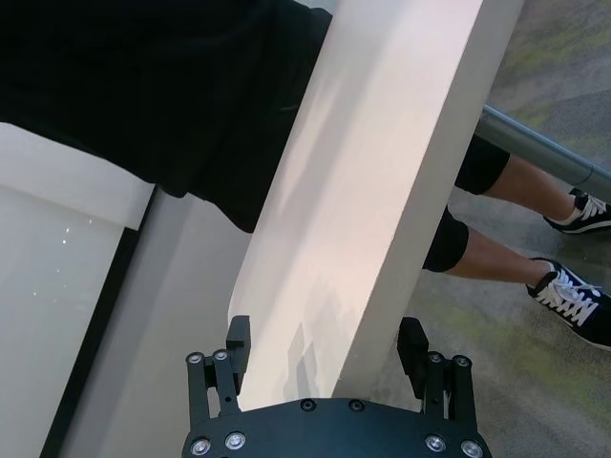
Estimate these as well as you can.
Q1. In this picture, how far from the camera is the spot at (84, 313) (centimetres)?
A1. 123 cm

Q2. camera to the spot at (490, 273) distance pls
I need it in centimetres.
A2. 79 cm

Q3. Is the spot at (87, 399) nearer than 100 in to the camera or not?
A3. Yes

